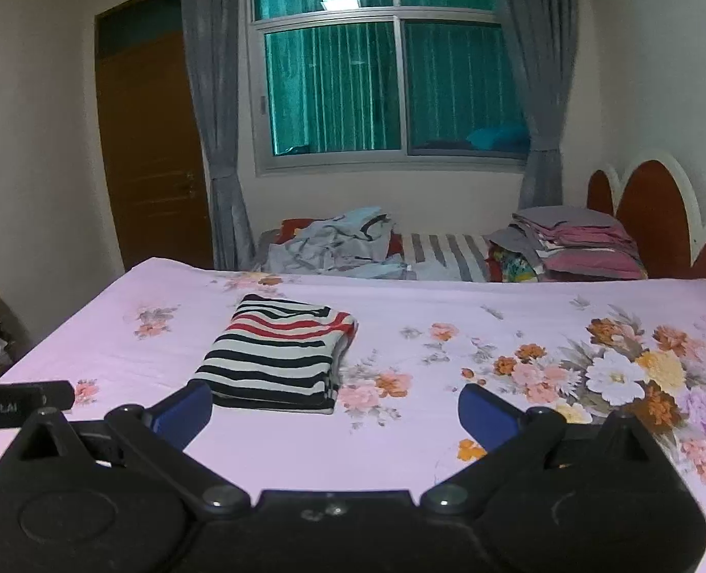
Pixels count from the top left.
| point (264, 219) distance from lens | 223 cm |
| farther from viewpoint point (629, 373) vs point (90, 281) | point (90, 281) |
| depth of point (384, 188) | 210 cm |
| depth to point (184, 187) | 215 cm |
